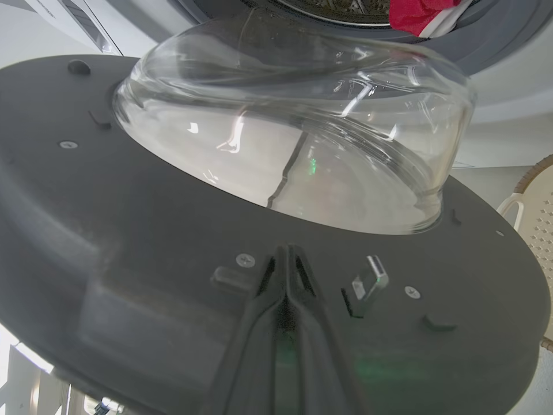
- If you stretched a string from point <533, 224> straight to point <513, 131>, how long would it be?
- Approximately 11.7 cm.
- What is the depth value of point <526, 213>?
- 34.0 cm or so.
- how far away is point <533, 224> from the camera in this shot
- The camera is 33.6 cm from point <533, 224>.
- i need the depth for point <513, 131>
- That's 32.7 cm.
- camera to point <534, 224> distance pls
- Point <534, 224> sits about 33.5 cm away.
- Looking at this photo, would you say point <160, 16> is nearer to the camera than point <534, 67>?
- No
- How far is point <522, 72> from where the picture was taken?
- The depth is 22.6 cm.
